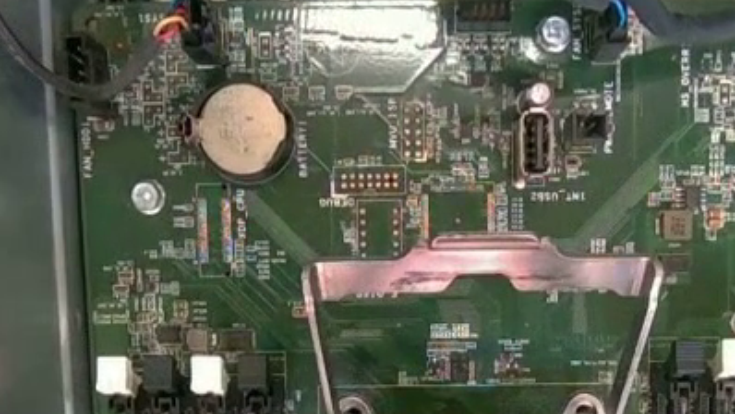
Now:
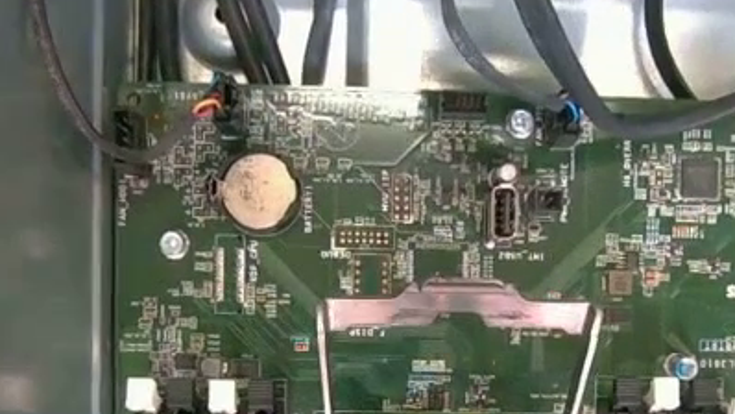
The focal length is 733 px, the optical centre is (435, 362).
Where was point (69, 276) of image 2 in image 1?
[20, 239]
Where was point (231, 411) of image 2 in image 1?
[219, 391]
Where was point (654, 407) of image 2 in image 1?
[722, 374]
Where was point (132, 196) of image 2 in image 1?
[96, 142]
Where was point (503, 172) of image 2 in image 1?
[534, 94]
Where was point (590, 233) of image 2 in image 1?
[640, 166]
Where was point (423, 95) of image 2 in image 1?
[435, 3]
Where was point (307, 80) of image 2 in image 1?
out of view
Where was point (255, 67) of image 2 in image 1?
out of view
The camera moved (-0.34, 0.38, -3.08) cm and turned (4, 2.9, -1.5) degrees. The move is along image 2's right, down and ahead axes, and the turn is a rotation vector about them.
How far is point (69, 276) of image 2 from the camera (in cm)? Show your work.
Match in image 1: (20, 239)
Lens distortion: small
Without the rotation = (20, 239) rotated by (-4, -2.9, 1.5) degrees = (-23, 277)
Parallax in x = -23 − 69 = -92 px
Pixels from centre = -23 − 435 = -458 px
Depth = (focal length × move right − pixels from centre × move ahead) ÷ parallax = (733 × (-0.34) − (-458) × (-3.08)) ÷ (-92) = (-249.22 − 1410.64) ÷ (-92) = -1659.86 ÷ (-92) = 18.0 cm
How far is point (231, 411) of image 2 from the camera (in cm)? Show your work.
Match in image 1: (219, 391)
Lens distortion: small
Without the rotation = (219, 391) rotated by (-4, -2.9, 1.5) degrees = (175, 437)
Parallax in x = 175 − 231 = -56 px
Pixels from centre = 175 − 435 = -260 px
Depth = (focal length × move right − pixels from centre × move ahead) ÷ parallax = (733 × (-0.34) − (-260) × (-3.08)) ÷ (-56) = (-249.22 − 800.8) ÷ (-56) = -1050.02 ÷ (-56) = 18.8 cm
